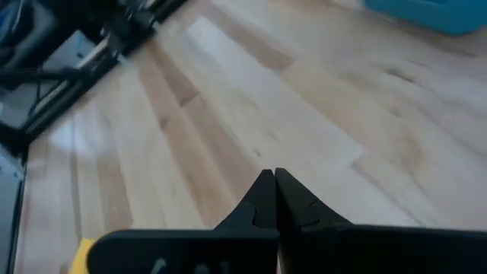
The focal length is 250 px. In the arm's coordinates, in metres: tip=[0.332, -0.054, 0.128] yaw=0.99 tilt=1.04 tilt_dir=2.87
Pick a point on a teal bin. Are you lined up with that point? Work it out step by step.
Teal bin: pixel (455, 17)
Where the gripper would land if lowered vertically: (334, 241)
Offset right in the image ~ 0.147 m
Offset up in the image ~ 0.170 m
Image right, in the arm's axes = (cos(yaw), sin(yaw)) = (cos(0.99), sin(0.99)) = (0.549, 0.836)
Image up, in the arm's axes = (-sin(yaw), cos(yaw)) = (-0.836, 0.549)
Move = offset right * image right + offset up * image up = 0.147 * (0.549, 0.836) + 0.170 * (-0.836, 0.549) = (-0.061, 0.216) m
New position = tip + move = (0.332, -0.054) + (-0.061, 0.216) = (0.271, 0.162) m
Length of the move = sqrt((-0.061)**2 + 0.216**2) = 0.224 m
Lined up (within 0.02 m)? 0.224 >= 0.02, so no
